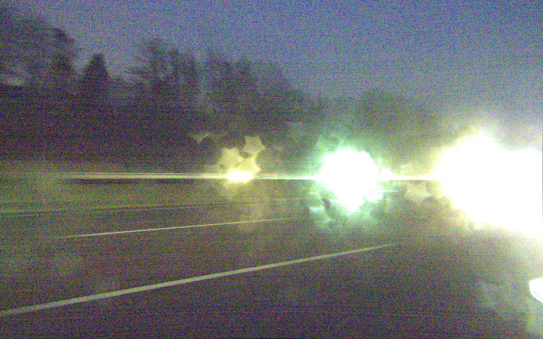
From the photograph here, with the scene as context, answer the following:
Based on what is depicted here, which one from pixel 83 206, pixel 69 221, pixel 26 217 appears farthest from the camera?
pixel 83 206

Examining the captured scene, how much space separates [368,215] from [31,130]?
130 feet

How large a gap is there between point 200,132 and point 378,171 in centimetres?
2954

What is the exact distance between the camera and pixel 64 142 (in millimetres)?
32236

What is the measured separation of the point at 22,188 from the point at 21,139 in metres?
27.9

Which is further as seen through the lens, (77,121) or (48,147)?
(77,121)

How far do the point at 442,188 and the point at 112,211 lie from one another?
23.7 m

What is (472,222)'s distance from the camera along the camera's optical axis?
27.7 feet

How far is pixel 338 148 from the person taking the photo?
6237 centimetres

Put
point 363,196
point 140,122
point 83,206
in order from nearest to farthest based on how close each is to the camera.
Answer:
point 83,206
point 363,196
point 140,122

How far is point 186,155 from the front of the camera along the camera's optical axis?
141 ft

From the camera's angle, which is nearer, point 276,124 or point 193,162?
point 193,162

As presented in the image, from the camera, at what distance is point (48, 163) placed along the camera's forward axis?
94.6 feet

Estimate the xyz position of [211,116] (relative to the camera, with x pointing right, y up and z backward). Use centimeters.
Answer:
(-1169, 992, -5238)

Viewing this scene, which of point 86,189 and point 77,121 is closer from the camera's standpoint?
point 86,189

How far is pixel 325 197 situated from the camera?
54.5 feet

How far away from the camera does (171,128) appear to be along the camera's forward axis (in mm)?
42098

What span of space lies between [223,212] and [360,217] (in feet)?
15.0

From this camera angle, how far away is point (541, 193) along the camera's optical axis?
8.38 m

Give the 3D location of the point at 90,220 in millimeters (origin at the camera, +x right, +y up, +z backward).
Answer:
(-5168, -1321, -7850)

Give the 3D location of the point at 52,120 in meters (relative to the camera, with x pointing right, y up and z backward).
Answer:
(-27.40, 6.14, -34.57)

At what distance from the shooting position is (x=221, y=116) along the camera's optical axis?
2289 inches

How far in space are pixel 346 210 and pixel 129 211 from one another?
7.63 m
